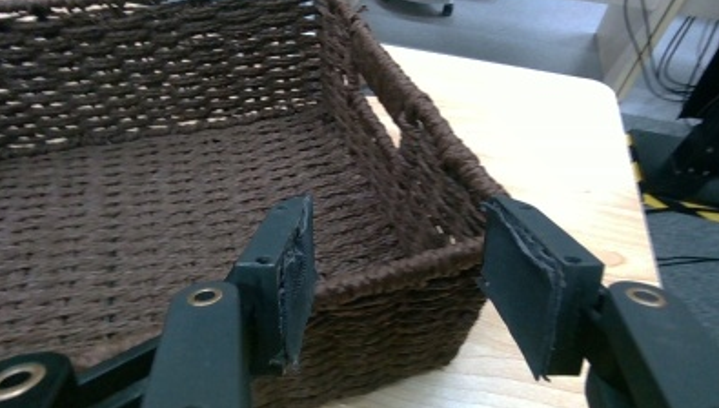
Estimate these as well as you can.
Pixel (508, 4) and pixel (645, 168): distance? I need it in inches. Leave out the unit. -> 44.5
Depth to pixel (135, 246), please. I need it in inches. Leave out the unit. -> 10.5
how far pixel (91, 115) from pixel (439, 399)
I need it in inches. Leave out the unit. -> 13.0
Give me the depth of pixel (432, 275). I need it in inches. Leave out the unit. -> 6.1
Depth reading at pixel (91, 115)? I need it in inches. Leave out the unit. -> 12.5
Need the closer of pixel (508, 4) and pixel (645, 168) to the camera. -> pixel (645, 168)
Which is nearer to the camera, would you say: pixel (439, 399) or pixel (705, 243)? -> pixel (439, 399)
